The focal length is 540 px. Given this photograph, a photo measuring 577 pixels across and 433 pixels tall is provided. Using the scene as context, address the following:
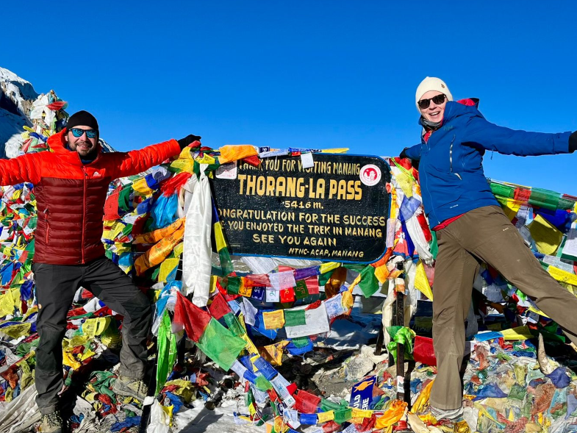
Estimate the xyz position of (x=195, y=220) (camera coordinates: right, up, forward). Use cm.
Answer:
(-81, -3, 473)

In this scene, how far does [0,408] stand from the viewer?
4.34 m

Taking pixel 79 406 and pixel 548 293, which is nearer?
pixel 548 293

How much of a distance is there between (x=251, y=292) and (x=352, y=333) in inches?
80.7

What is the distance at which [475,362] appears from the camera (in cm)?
451

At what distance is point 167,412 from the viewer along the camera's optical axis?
394 centimetres

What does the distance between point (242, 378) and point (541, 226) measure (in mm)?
2904

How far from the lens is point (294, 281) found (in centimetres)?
487

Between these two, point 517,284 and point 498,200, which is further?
point 498,200

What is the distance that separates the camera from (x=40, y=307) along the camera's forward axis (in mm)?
4230

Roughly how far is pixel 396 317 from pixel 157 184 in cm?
249

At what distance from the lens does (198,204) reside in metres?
4.76

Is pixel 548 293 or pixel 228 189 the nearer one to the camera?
pixel 548 293

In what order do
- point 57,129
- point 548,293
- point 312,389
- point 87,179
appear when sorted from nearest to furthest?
1. point 548,293
2. point 87,179
3. point 312,389
4. point 57,129

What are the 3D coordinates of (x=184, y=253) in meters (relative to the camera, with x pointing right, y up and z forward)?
(-0.90, -0.32, 4.72)

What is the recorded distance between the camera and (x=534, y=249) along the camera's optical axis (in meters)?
4.61

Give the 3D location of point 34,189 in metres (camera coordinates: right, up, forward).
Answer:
(-1.98, 0.21, 4.25)

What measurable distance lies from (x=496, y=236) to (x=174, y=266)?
2.83 metres

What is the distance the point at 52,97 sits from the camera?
24.0 ft

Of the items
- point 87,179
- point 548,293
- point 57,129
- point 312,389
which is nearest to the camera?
point 548,293

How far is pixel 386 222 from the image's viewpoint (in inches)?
185

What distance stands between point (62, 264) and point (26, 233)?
11.1 ft

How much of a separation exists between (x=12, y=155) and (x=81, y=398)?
431 centimetres
